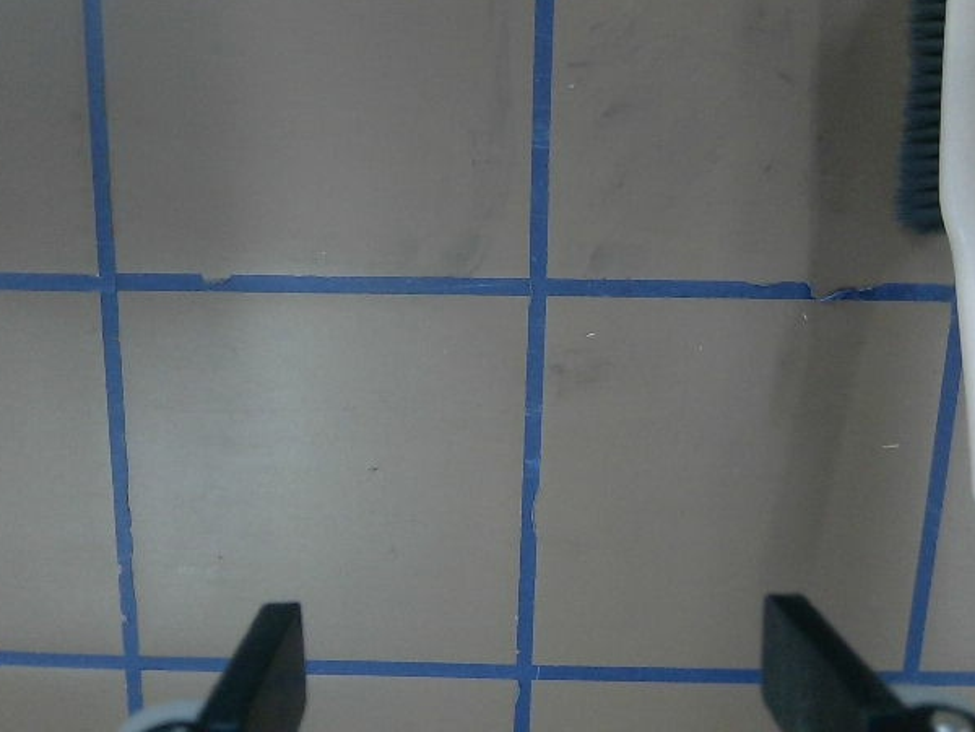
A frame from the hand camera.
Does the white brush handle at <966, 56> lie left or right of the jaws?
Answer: right
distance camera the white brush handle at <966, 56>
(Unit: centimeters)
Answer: 35.0
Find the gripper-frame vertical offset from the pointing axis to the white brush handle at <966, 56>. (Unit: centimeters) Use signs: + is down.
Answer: -17.4
